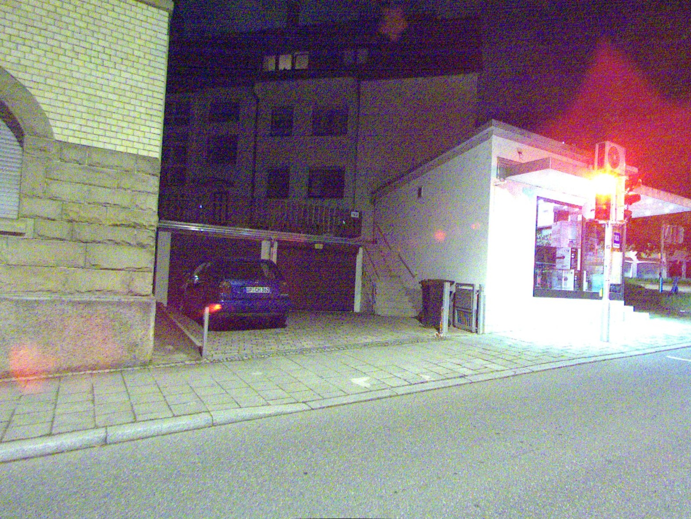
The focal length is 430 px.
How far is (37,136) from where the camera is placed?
5.02m

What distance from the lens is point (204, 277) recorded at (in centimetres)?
829

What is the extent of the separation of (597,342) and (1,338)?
364 inches

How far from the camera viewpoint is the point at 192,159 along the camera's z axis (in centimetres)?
1978

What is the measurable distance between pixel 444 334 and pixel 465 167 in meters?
3.96

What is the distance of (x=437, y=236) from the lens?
11102 millimetres

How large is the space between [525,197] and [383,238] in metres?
6.43

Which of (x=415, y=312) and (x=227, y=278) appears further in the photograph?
(x=415, y=312)

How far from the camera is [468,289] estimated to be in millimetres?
9008

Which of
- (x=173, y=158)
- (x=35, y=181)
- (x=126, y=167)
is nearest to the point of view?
(x=35, y=181)

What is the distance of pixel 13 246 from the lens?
4.90 metres

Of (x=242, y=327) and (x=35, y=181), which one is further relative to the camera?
(x=242, y=327)

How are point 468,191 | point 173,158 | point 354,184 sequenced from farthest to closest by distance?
point 173,158 → point 354,184 → point 468,191

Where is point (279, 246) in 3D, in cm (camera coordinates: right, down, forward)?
(-202, -38, 1298)

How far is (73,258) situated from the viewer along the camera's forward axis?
205 inches

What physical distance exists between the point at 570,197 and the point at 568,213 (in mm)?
707

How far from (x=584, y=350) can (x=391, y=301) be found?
5.84 meters

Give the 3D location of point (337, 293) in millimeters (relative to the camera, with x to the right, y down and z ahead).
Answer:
(-232, 1052, 13621)

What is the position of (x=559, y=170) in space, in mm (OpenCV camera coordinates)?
(4230, -1696, 8426)

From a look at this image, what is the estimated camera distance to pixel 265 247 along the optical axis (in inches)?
505

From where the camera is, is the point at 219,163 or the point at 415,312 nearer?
the point at 415,312

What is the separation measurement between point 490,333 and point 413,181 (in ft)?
19.1

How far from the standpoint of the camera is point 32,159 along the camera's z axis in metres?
4.98
